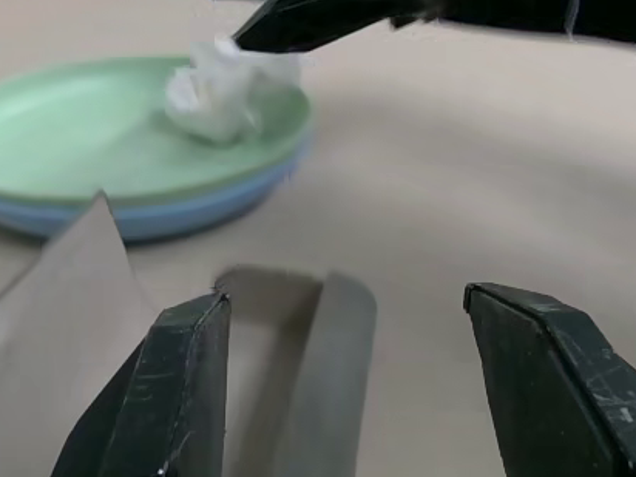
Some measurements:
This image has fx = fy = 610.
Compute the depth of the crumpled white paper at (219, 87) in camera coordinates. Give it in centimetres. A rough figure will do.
That's 31 centimetres.
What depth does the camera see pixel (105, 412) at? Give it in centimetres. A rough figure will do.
About 7 centimetres.
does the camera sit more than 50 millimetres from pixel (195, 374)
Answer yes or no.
yes
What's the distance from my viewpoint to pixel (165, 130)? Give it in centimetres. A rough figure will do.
Maybe 35 centimetres.
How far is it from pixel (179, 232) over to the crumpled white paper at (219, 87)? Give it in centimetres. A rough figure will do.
Straight line: 9 centimetres.
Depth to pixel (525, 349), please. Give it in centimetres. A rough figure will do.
8 centimetres or so.
